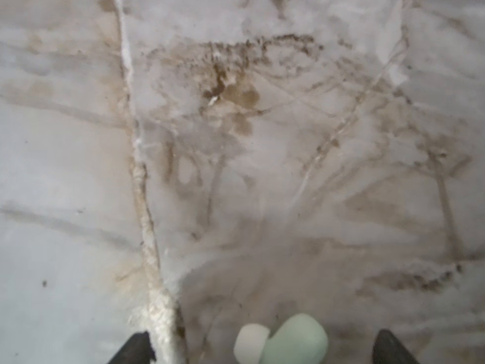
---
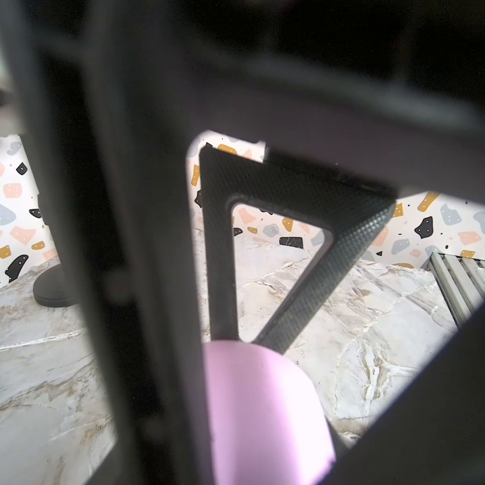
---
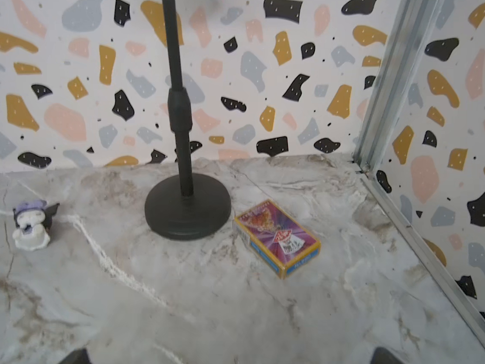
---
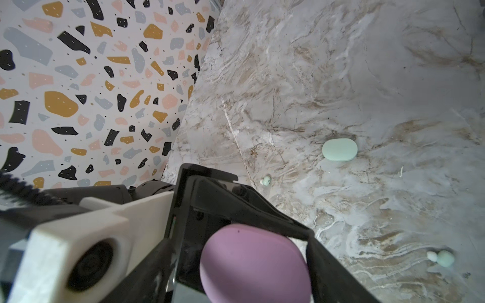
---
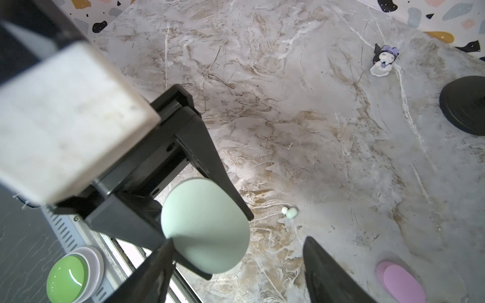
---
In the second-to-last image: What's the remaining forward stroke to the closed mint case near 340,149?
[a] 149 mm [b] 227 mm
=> [b] 227 mm
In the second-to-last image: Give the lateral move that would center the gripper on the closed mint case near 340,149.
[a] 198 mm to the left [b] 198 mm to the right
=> [b] 198 mm to the right
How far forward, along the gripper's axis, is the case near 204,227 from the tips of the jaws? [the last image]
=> 9 mm.
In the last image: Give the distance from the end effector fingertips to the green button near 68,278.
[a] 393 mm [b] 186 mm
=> [a] 393 mm
